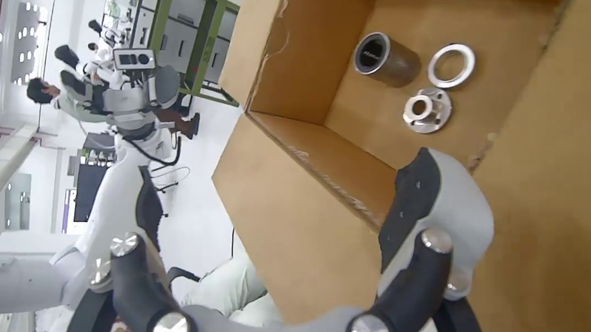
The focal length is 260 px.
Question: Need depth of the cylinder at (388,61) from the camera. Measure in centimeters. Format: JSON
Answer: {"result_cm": 30.1}

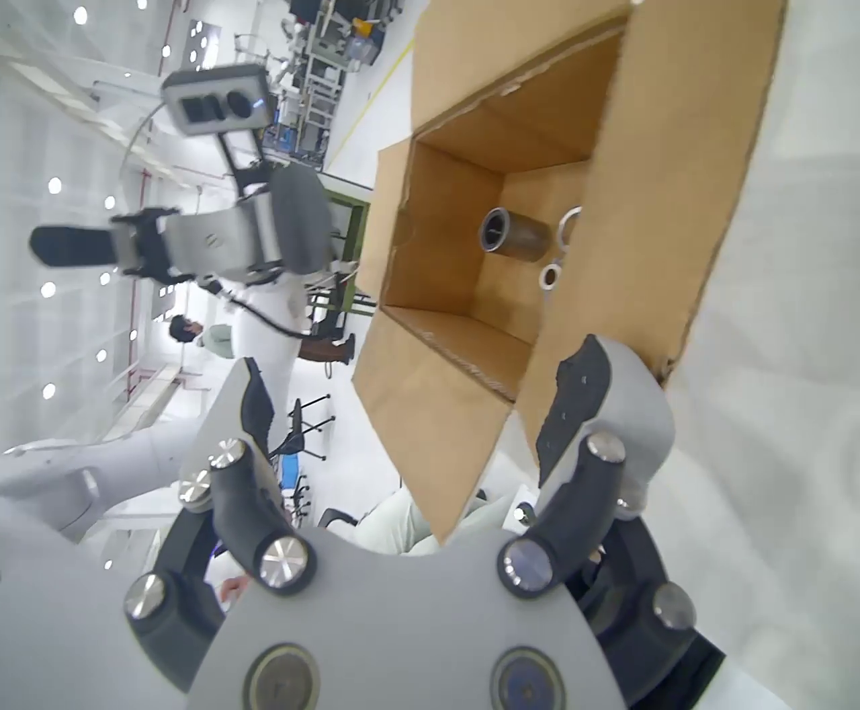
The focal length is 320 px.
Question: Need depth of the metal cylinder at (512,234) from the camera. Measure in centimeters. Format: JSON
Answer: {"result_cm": 36.3}

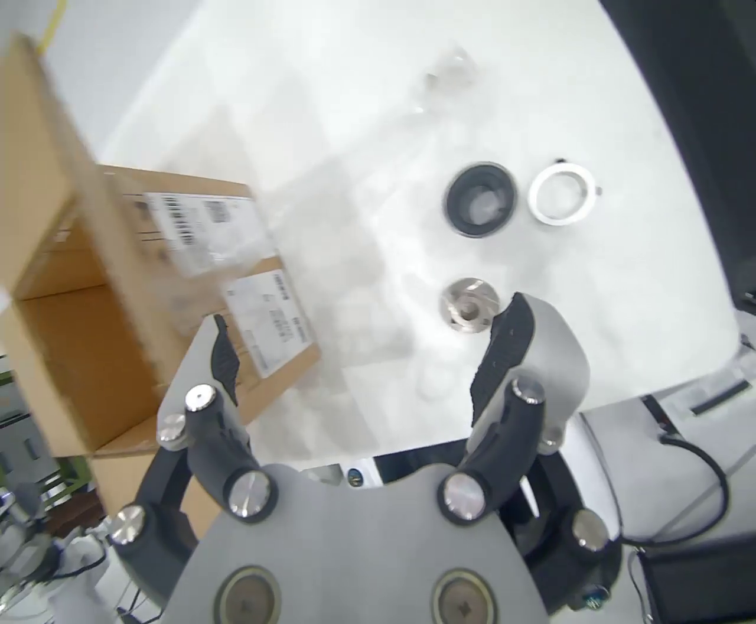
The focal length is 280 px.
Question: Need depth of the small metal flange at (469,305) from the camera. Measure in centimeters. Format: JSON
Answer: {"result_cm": 28.3}

